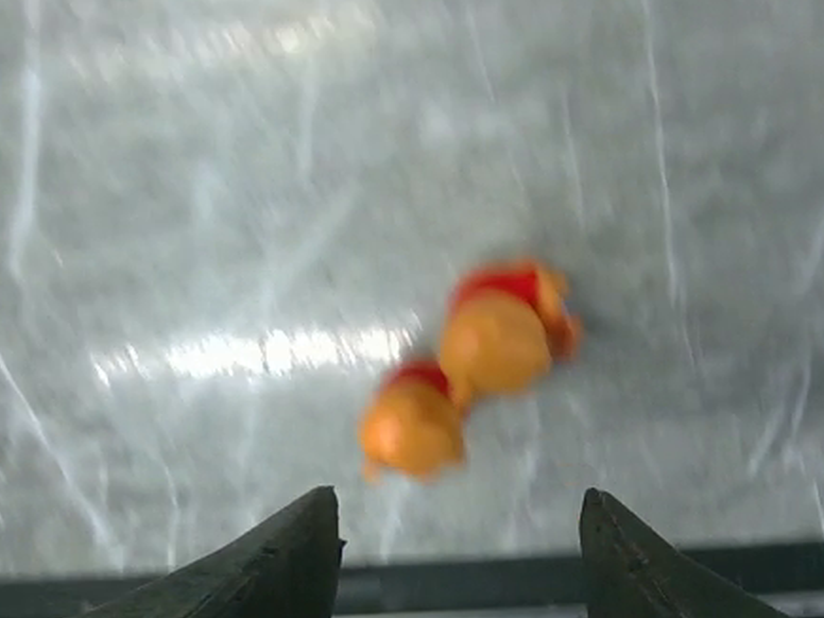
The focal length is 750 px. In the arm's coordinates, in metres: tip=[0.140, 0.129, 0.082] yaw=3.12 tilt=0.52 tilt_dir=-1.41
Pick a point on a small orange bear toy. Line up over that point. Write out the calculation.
Small orange bear toy: at (409, 435)
Spot straight below the gripper: (496, 388)
Error right in the picture ≈ -0.015 m
Error up in the picture ≈ 0.004 m
Picture right, in the arm's axes = (cos(yaw), sin(yaw)) = (cos(3.12), sin(3.12)) = (-1.000, 0.022)
Picture up, in the arm's axes = (-sin(yaw), cos(yaw)) = (-0.022, -1.000)
Move = error right × picture right + error up × picture up = -0.015 × (-1.000, 0.022) + 0.004 × (-0.022, -1.000) = (0.015, -0.004) m
Goal = tip + move = (0.140, 0.129) + (0.015, -0.004) = (0.155, 0.125) m
Length of the move = √(0.015² + (-0.004)²) = 0.016 m
Lined up to begin with (within 0.02 m)? 0.016 < 0.02, so yes
